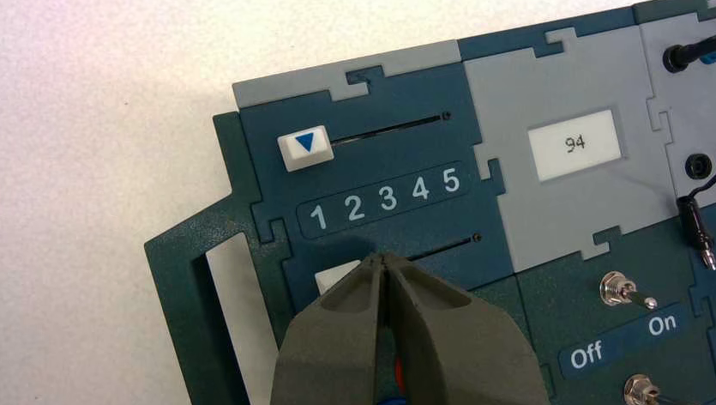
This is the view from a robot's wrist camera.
**Question:** Tell me the distance between the top slider at pixel (305, 149) and the point at (408, 121).
**Answer:** 5.0 centimetres

**Question:** Given 7 centimetres, is the top slider at pixel (305, 149) nearer the camera than that? Return a boolean.
**Answer:** false

**Question:** How far back is the point at (339, 18) relative to the point at (568, 61), as seen by the camera?
**Answer:** 6.8 centimetres

